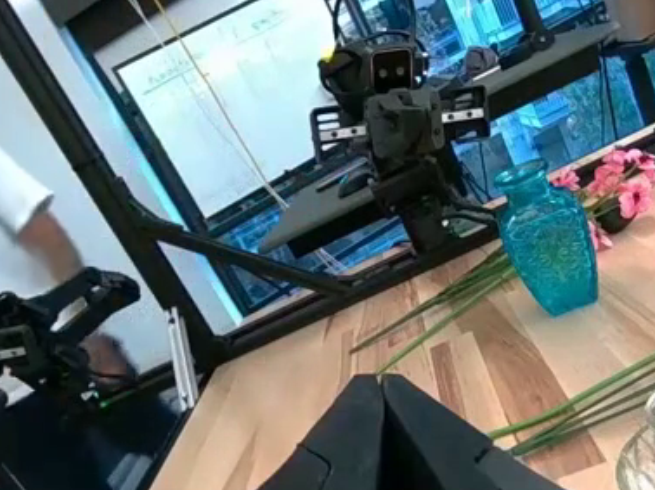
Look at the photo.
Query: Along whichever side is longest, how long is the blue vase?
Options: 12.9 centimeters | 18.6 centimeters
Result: 12.9 centimeters
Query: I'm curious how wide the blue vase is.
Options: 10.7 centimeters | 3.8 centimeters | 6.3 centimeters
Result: 6.3 centimeters
